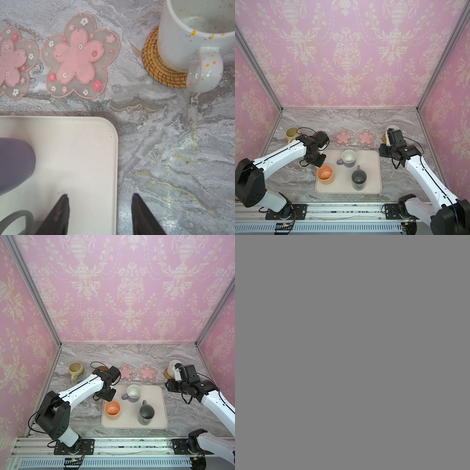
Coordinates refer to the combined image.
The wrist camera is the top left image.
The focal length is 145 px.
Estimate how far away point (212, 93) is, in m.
0.209
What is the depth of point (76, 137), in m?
0.252
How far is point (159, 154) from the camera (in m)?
0.219
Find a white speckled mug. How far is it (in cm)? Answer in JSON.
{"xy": [188, 38], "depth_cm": 13.7}
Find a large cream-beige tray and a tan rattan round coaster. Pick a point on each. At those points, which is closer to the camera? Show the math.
Large cream-beige tray: at (70, 139), depth ≈ 25.4 cm
Tan rattan round coaster: at (157, 61), depth ≈ 22.7 cm
Comparison: 22.7 < 25.4
Answer: tan rattan round coaster
